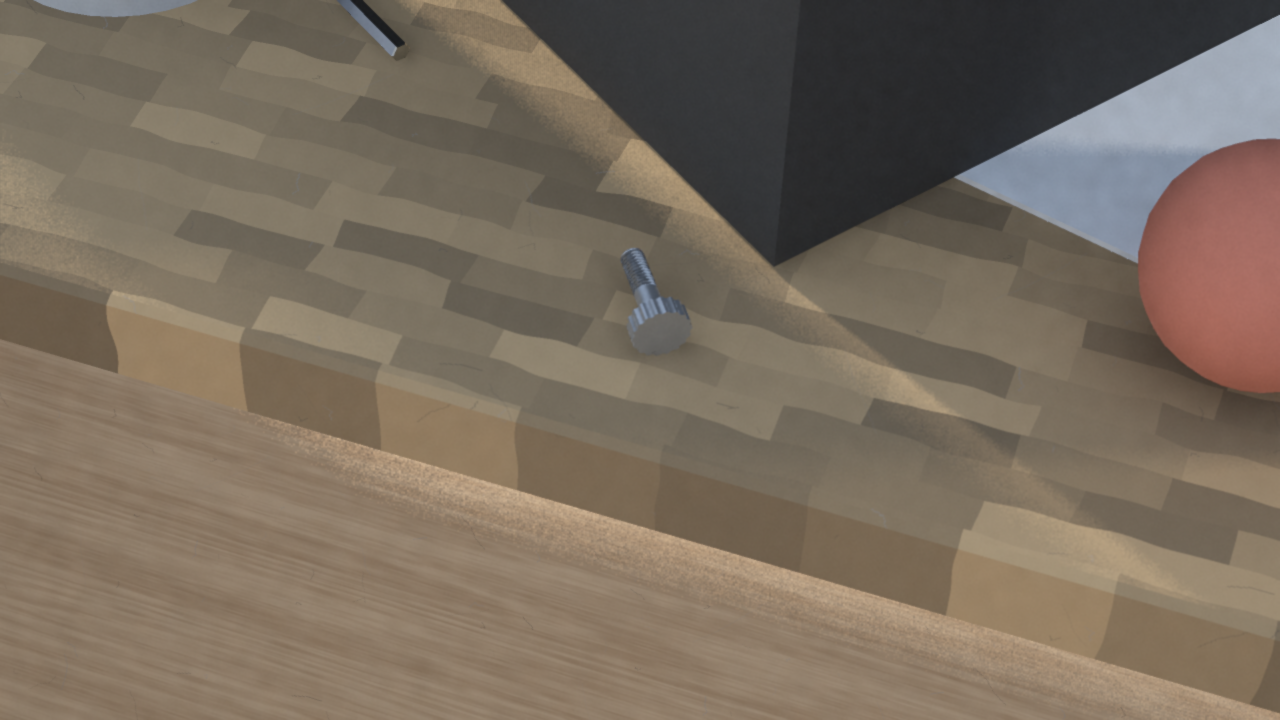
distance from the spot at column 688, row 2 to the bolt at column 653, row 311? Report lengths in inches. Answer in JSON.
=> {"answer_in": 2.8}
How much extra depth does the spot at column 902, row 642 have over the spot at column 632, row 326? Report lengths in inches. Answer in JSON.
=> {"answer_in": 29.0}
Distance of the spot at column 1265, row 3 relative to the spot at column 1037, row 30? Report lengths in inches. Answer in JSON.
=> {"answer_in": 3.6}
